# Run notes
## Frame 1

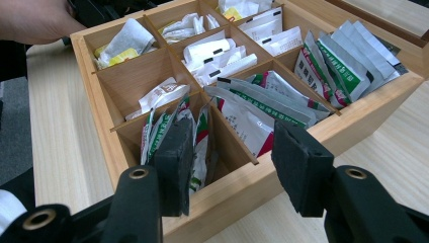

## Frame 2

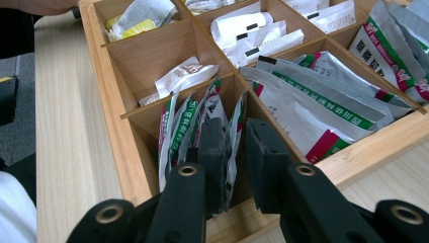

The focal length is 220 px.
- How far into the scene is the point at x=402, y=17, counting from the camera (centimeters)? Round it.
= 14
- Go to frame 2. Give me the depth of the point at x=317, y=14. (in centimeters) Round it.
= 18
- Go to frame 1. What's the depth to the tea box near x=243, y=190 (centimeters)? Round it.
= 13
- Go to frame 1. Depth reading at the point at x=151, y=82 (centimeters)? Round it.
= 23
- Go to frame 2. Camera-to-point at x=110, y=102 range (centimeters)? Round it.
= 13
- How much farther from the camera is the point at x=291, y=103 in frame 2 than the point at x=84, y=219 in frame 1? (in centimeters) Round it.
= 6
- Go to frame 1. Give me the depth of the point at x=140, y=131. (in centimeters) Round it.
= 17
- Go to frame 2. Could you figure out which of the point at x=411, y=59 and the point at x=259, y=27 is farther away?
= point at x=259, y=27
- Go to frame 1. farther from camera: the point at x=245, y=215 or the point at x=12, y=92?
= point at x=12, y=92
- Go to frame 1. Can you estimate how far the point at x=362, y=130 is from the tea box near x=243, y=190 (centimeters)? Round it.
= 12
